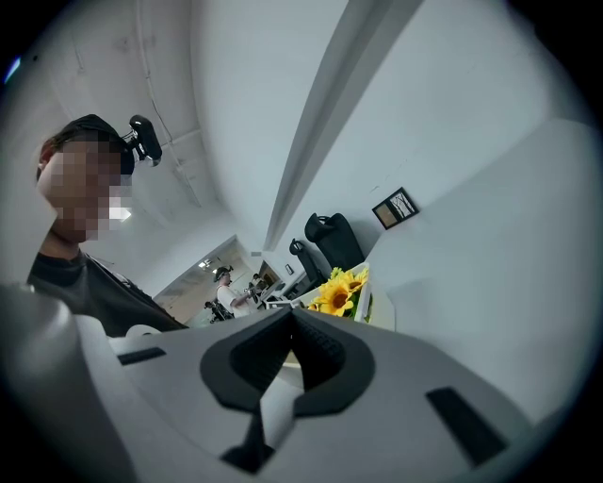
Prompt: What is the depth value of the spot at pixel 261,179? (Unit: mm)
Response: 1137 mm.

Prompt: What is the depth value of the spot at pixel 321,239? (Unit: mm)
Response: 1120 mm.

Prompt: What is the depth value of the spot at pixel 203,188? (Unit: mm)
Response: 2209 mm.

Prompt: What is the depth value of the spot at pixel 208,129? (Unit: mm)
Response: 1203 mm.

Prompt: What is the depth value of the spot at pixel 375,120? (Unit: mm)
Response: 461 mm.

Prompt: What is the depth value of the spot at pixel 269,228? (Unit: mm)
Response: 1747 mm.

